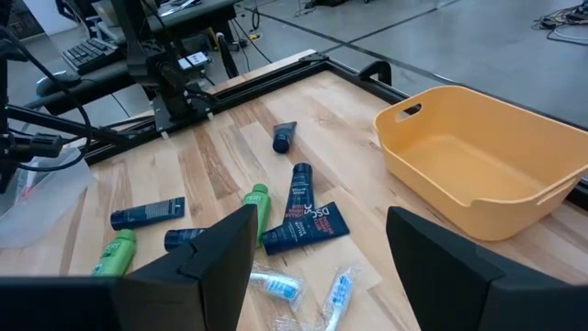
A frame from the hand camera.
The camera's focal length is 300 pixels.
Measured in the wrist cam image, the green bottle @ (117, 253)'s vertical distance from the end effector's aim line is nineteen centimetres down.
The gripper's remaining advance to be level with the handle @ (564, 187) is fifteen centimetres.
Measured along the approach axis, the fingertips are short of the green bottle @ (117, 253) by twenty-three centimetres.
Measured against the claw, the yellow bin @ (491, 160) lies right.
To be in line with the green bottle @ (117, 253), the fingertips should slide twenty-four centimetres left.
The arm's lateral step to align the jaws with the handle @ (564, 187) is twenty-four centimetres right.
